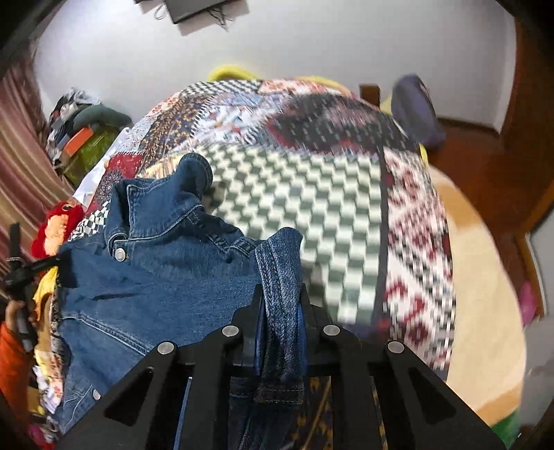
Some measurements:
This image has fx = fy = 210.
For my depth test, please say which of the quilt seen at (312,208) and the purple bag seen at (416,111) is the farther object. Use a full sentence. In this photo, of the quilt seen at (312,208) and the purple bag seen at (416,111), the more distant one is the purple bag.
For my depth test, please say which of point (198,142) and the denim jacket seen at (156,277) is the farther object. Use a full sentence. In this photo, of point (198,142) and the denim jacket seen at (156,277), the more distant one is point (198,142).
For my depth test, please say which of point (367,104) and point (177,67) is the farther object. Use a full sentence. In this photo, of point (367,104) and point (177,67), the more distant one is point (177,67).
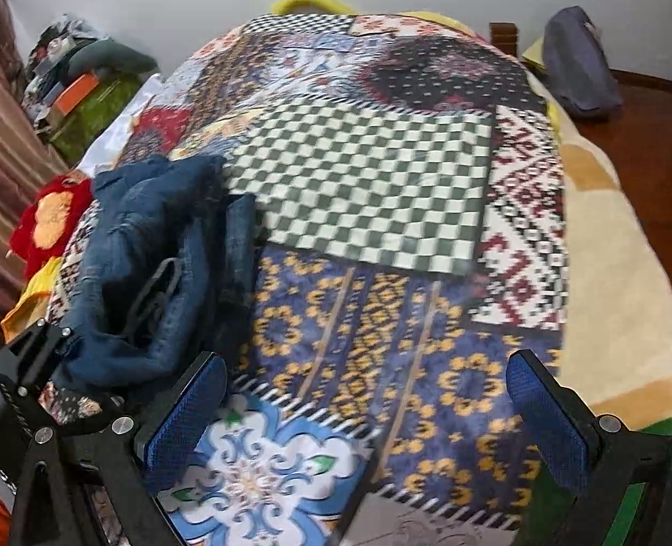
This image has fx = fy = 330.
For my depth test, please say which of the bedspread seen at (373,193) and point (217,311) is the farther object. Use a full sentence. In this photo, of the bedspread seen at (373,193) and point (217,311), the more distant one is the bedspread seen at (373,193).
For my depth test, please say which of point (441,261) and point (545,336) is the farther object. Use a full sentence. In this photo, of point (441,261) and point (545,336), the more distant one is point (441,261).
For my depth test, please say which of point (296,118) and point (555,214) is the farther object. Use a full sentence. In this photo, of point (296,118) and point (555,214), the more distant one is point (296,118).
